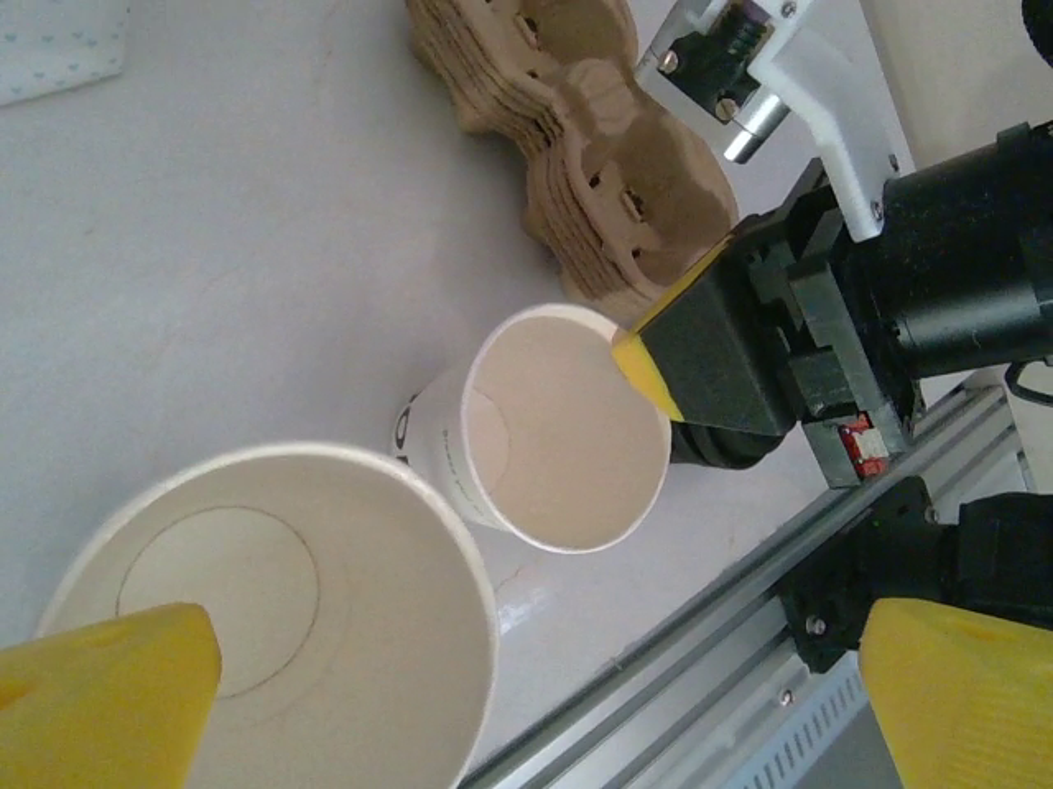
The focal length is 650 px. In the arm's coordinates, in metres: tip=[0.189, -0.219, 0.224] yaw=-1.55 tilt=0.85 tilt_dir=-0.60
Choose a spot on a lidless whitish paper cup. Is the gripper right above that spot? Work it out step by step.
Lidless whitish paper cup: pixel (532, 434)
Going straight down, the gripper lands at: (259, 570)
Gap right in the image ≈ 0.118 m
Gap up in the image ≈ 0.062 m
Image right, in the arm's axes = (cos(yaw), sin(yaw)) = (cos(-1.55), sin(-1.55)) = (0.021, -1.000)
Image up, in the arm's axes = (-sin(yaw), cos(yaw)) = (1.000, 0.021)
Move = gap right × image right + gap up × image up = 0.118 × (0.021, -1.000) + 0.062 × (1.000, 0.021) = (0.064, -0.117) m
Target = tip + move = (0.189, -0.219) + (0.064, -0.117) = (0.253, -0.336) m
Distance to move = √(0.064² + (-0.117)²) = 0.133 m
Lined up (within 0.02 m)? 0.133 ≥ 0.02, so no
